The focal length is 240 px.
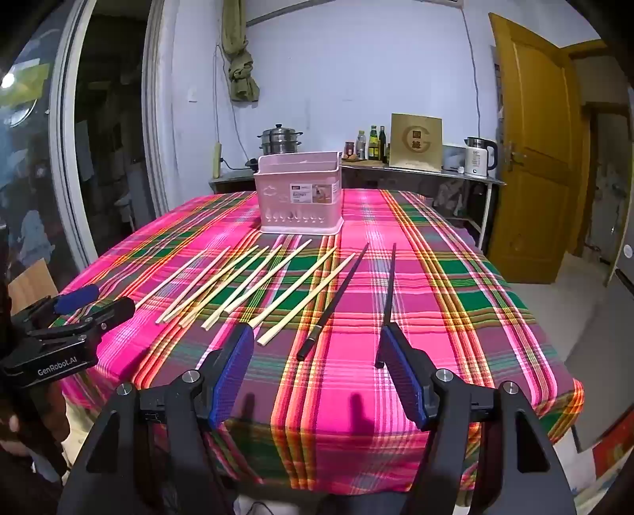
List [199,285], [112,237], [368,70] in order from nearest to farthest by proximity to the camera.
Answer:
1. [199,285]
2. [368,70]
3. [112,237]

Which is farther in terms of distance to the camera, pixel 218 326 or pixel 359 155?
pixel 359 155

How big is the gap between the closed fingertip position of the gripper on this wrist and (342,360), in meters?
0.071

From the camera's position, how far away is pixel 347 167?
1.223 metres

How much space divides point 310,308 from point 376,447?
0.491 feet

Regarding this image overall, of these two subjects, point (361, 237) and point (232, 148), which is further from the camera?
point (232, 148)

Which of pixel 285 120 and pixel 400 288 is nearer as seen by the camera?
pixel 400 288

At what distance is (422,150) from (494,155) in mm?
451

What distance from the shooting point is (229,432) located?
0.449ft

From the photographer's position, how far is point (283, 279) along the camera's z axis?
295 mm

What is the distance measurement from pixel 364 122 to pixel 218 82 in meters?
1.079

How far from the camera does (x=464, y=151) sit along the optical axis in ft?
3.967

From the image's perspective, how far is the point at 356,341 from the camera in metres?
0.202

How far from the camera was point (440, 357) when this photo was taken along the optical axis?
0.175 m

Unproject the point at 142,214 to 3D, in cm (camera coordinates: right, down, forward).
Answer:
(-145.7, -43.3, 164.7)

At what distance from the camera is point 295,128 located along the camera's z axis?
5.280ft

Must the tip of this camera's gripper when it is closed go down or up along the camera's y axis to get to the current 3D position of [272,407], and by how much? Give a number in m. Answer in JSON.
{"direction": "down", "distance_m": 0.062}

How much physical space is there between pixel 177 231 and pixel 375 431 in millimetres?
538

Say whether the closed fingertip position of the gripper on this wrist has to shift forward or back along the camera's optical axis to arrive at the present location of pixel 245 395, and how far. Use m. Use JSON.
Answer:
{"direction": "forward", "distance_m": 0.027}

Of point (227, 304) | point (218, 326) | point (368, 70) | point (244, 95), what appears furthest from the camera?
point (244, 95)

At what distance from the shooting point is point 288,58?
1.331 metres

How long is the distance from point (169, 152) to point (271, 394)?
1418 mm

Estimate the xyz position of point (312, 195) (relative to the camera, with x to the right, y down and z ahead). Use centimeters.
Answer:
(-0.5, -11.5, 38.7)

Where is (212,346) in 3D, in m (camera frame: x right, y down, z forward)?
(-0.093, 0.074, 0.199)

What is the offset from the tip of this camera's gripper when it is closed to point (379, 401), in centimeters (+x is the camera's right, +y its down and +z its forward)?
(4.4, 5.8, 1.9)

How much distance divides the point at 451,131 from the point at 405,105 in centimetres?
38.0

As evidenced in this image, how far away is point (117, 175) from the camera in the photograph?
2149 millimetres
